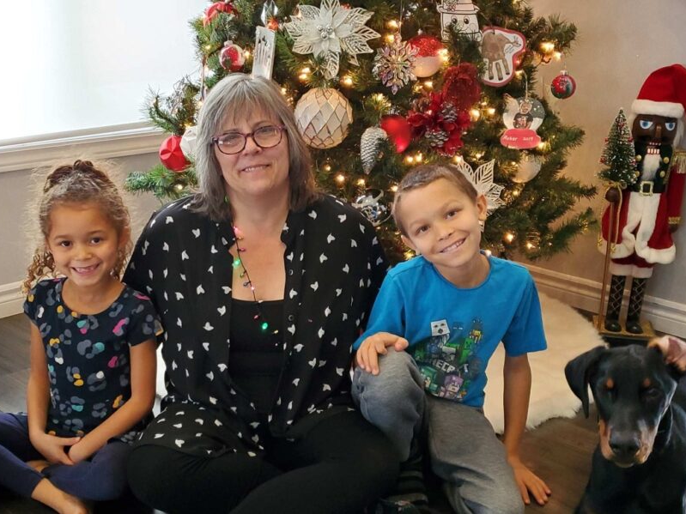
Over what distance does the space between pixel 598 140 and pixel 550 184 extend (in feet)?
1.90

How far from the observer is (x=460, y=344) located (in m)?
1.55

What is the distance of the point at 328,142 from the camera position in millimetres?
1977

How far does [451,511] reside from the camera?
158cm

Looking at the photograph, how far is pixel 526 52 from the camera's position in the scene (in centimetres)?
222

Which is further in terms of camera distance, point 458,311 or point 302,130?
point 302,130

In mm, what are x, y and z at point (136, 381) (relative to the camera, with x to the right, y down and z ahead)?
(-467, 281, 1588)

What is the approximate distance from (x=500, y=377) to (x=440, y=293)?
738 millimetres

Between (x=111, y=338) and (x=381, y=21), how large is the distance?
1.15 m

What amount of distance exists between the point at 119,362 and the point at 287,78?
1021 millimetres

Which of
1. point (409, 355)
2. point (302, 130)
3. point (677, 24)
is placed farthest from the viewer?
point (677, 24)

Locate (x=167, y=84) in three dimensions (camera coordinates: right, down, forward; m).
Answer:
(-0.83, -0.81, 3.32)

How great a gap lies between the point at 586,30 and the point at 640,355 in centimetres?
177

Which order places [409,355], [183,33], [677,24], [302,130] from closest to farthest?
[409,355] → [302,130] → [677,24] → [183,33]

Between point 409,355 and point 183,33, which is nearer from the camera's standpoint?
point 409,355

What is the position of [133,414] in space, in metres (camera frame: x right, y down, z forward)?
(-0.47, 0.35, 1.58)

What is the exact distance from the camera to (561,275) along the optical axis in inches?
116

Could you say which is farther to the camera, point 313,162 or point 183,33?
point 183,33

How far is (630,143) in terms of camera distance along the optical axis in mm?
2367

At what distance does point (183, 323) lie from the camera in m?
1.54

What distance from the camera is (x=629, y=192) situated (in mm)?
2458

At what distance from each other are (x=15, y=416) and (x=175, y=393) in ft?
1.45

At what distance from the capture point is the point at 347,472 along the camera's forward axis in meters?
1.37
